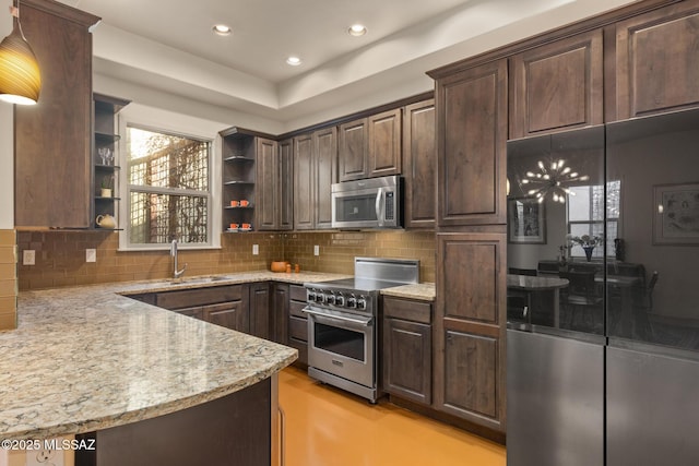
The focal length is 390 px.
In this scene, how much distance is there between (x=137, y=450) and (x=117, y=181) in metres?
3.13

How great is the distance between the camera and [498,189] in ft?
8.07

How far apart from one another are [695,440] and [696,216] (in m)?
0.94

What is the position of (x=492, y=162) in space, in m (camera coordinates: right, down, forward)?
(0.92, -0.46, 2.49)

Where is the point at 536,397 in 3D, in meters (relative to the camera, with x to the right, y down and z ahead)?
(1.01, 0.89, 2.09)

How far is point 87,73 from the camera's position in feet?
6.86

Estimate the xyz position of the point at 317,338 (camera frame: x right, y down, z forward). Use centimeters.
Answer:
(-30, 99, 361)

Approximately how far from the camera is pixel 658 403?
1.71 metres

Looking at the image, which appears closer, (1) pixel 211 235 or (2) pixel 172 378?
(2) pixel 172 378

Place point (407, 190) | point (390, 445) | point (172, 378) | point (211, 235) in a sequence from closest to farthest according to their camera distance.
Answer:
point (172, 378) < point (390, 445) < point (407, 190) < point (211, 235)

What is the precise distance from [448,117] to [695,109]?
1344 millimetres

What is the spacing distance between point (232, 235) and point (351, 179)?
5.36ft

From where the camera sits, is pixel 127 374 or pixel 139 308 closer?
pixel 127 374

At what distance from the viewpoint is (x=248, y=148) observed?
4.45 metres

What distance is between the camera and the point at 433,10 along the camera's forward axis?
283 cm

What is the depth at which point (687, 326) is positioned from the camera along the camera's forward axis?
165 cm

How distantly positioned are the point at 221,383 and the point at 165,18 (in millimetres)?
3023

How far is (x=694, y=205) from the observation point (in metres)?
1.65

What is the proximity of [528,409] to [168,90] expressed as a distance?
158 inches

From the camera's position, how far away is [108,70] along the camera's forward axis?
3314 millimetres

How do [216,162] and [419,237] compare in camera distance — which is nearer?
[419,237]

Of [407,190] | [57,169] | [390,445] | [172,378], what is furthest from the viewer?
[407,190]

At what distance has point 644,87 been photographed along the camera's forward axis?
194 cm
